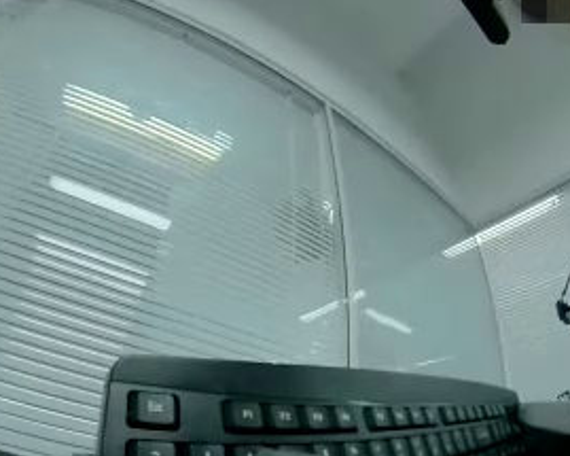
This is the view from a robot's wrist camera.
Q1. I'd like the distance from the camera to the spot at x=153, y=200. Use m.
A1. 0.640

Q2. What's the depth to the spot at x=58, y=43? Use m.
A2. 0.713

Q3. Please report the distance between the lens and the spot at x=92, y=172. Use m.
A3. 0.577

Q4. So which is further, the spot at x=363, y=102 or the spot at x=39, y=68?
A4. spot at x=363, y=102

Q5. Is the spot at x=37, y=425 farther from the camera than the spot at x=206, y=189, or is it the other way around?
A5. spot at x=206, y=189

